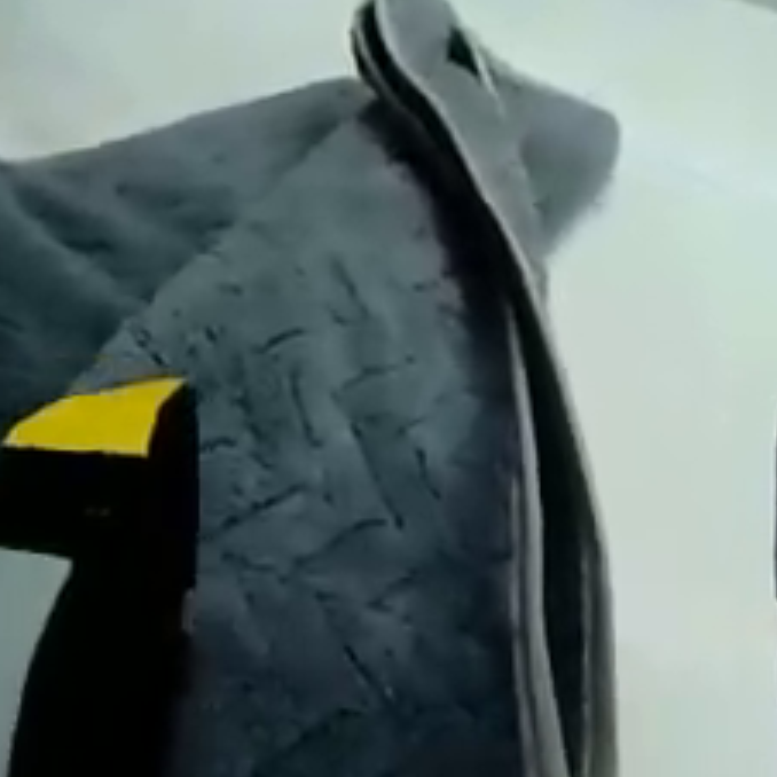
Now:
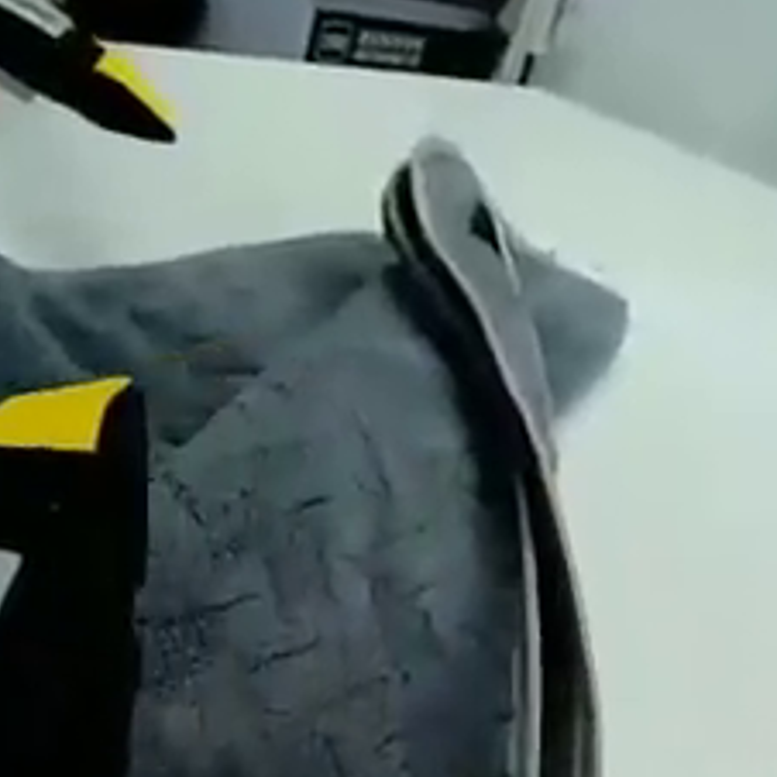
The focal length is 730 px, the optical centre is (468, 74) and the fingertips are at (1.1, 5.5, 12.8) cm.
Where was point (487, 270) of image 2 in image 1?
[466, 95]
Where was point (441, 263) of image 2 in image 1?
[414, 89]
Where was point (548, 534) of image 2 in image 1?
[540, 358]
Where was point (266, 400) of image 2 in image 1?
[243, 245]
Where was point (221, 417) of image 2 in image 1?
[194, 265]
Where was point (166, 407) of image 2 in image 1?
[145, 269]
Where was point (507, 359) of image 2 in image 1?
[487, 180]
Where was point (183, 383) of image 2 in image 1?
[166, 245]
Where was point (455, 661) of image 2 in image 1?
[449, 500]
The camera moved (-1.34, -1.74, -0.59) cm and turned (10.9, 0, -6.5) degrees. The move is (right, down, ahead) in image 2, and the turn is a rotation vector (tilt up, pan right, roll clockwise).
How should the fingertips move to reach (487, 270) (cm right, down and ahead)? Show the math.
In image 1: (466, 95)
Lens distortion: too large to triangulate
Estimated depth ≈ 28.3 cm
Right of the camera ≈ 0.8 cm
Down from the camera ≈ 7.8 cm
Offset = (right, down, depth) - fingertips = (0.8, 7.8, 28.3) - (1.1, 5.5, 12.8) = (-0.3, 2.3, 15.5) cm
Would closing now pinch that exact spot? no
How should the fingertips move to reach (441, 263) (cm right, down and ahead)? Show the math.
In image 1: (414, 89)
Lens distortion: too large to triangulate
Estimated depth ≈ 24.9 cm
Right of the camera ≈ -0.9 cm
Down from the camera ≈ 6.6 cm
Offset = (right, down, depth) - fingertips = (-0.9, 6.6, 24.9) - (1.1, 5.5, 12.8) = (-2.0, 1.1, 12.1) cm
Would closing now pinch that exact spot? no
